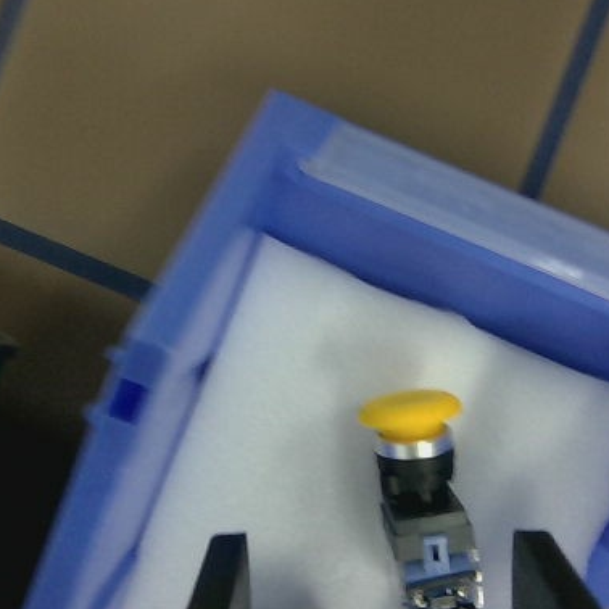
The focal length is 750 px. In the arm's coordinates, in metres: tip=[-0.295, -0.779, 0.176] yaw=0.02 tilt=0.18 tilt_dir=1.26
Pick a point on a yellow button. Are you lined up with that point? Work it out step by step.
Yellow button: pixel (413, 476)
Going straight down, the gripper lands at: (335, 466)
Gap right in the picture ~ 0.026 m
Gap up in the picture ~ 0.000 m
Picture right, in the arm's axes = (cos(yaw), sin(yaw)) = (cos(0.02), sin(0.02)) = (1.000, 0.020)
Picture up, in the arm's axes = (-sin(yaw), cos(yaw)) = (-0.020, 1.000)
Move = gap right * picture right + gap up * picture up = 0.026 * (1.000, 0.020) + 0.000 * (-0.020, 1.000) = (0.026, 0.001) m
Goal = tip + move = (-0.295, -0.779) + (0.026, 0.001) = (-0.269, -0.778) m
Distance to move = sqrt(0.026**2 + 0.001**2) = 0.026 m
Lined up (within 0.02 m)? 0.026 >= 0.02, so no
